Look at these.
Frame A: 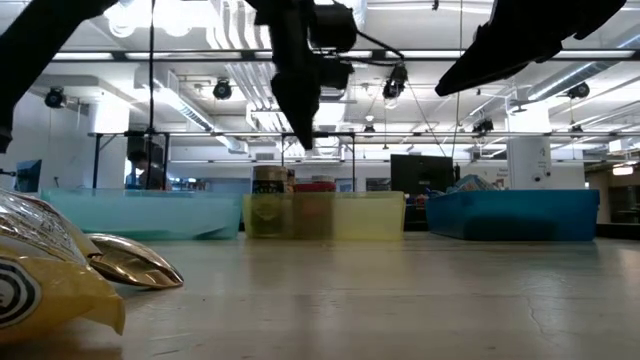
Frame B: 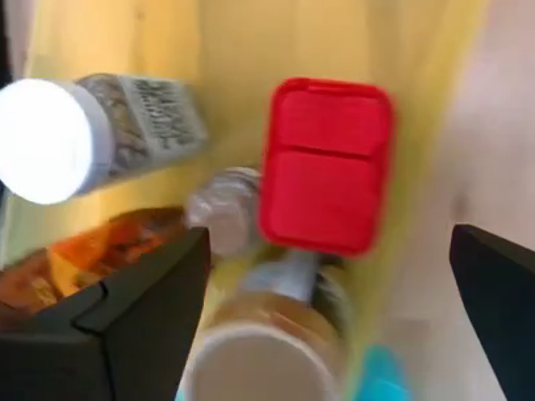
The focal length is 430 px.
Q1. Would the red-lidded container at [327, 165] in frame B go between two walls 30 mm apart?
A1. nope

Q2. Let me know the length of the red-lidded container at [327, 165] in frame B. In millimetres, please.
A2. about 65 mm

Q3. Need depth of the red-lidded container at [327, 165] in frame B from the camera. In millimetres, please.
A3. about 157 mm

